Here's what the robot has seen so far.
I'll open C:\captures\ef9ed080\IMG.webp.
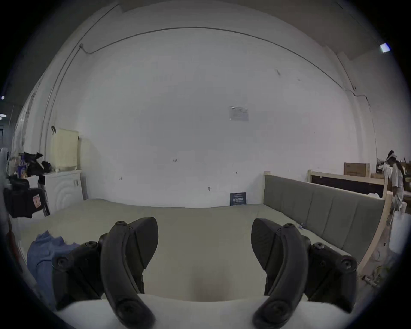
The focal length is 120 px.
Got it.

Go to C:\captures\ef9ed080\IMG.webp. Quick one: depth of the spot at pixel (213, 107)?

117.9 cm

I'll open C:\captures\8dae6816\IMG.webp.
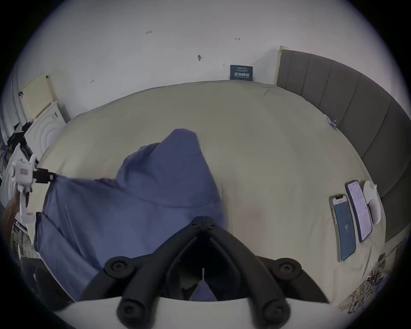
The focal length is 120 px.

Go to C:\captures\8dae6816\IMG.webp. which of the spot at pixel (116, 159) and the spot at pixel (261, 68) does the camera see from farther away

the spot at pixel (261, 68)

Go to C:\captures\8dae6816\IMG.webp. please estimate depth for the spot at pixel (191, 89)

58.9 cm

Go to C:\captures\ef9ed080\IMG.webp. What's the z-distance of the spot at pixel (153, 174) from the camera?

113.6 cm

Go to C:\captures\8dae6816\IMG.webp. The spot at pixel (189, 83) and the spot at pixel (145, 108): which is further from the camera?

the spot at pixel (189, 83)

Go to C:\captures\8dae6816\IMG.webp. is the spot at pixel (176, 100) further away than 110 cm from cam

nope

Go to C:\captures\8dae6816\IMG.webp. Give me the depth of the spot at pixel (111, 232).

15.2 cm

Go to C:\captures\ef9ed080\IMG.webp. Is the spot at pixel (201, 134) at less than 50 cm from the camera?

nope

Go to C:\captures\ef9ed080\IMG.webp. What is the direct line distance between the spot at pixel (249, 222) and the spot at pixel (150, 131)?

121.0 cm

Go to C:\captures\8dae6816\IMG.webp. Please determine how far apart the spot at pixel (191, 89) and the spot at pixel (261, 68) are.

59.3 cm

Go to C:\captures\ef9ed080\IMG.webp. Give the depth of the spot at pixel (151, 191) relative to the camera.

113.1 cm

